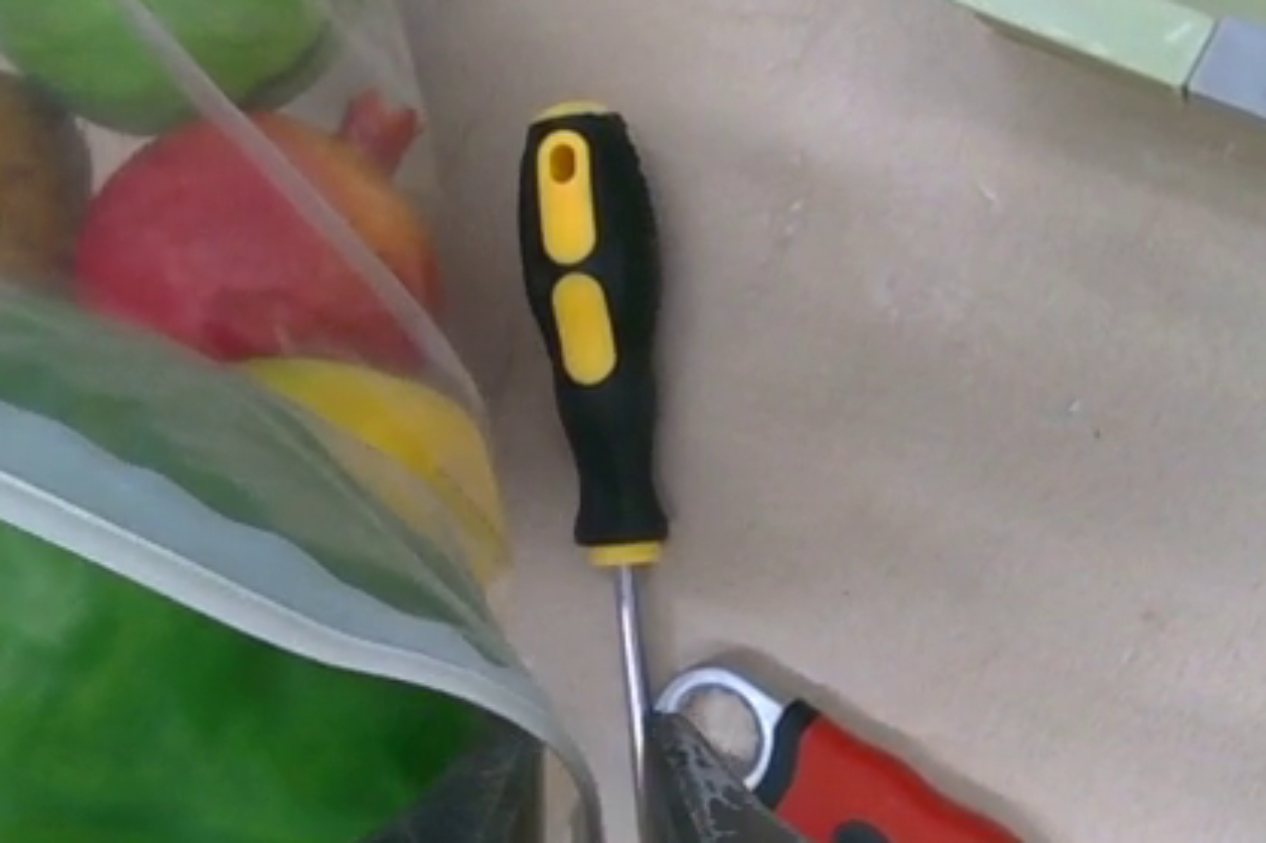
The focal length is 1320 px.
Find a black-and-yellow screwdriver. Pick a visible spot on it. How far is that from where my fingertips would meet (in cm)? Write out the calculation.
Where the fingertips would meet: at (585, 742), depth: about 14.6 cm
Black-and-yellow screwdriver: at (587, 203), depth: about 28.6 cm
Ahead = object depth - fingertip depth = 28.6 - 14.6 = 14.0 cm
Right of the fingertips: about -0.2 cm
Down from the fingertips: about -8.3 cm
Distance = sqrt(ahead^2 + right^2 + down^2) = sqrt(14.0^2 + (-0.2)^2 + (-8.3)^2) = 16.3 cm
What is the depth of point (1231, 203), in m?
0.255
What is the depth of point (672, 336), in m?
0.306
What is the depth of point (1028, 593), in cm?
27.0
